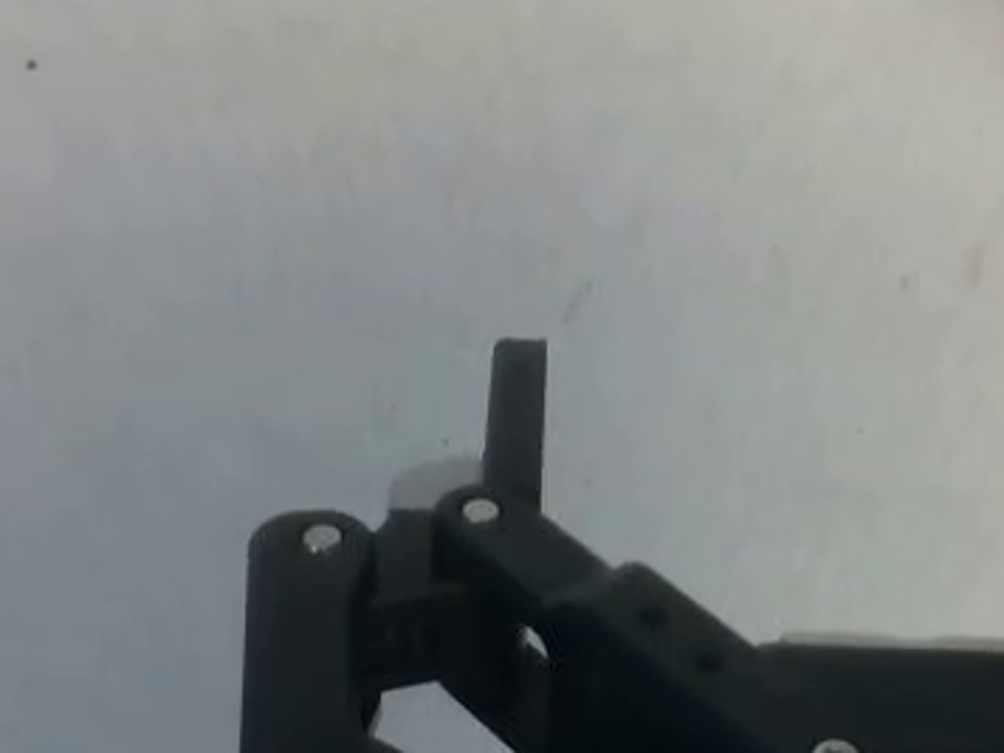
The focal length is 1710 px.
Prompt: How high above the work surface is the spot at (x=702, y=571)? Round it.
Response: It's 0 cm up.

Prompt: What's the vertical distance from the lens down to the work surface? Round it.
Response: The camera is at 40 cm.

